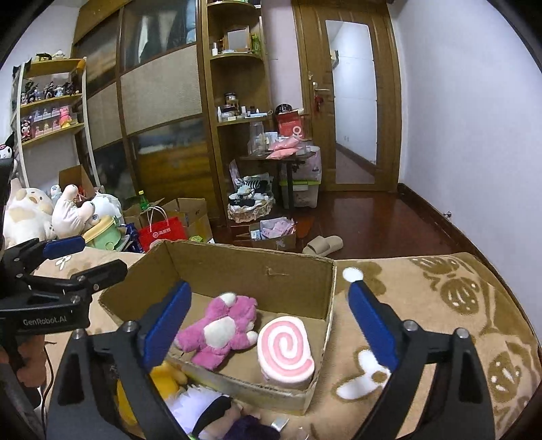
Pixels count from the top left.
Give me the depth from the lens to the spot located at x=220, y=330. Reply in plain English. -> In camera coordinates, the spot located at x=220, y=330 has a depth of 8.4 inches.
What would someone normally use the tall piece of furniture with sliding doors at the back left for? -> Storing clothes and belongings
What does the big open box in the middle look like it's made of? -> Cardboard
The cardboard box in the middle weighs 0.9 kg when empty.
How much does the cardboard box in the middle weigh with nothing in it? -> It weighs 0.9 kg when empty.
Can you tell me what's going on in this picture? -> Black robotic arms with blue-tipped grippers are positioned around an open cardboard box holding two pink plush toys, with more toys in front of it, in a room with a wardrobe, shelves and a door.
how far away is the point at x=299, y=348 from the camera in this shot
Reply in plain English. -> The z-distance from the camera to the point at x=299, y=348 is 6.9 inches.
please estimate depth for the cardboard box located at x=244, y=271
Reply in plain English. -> The scene depth at the cardboard box located at x=244, y=271 is 10.2 inches.
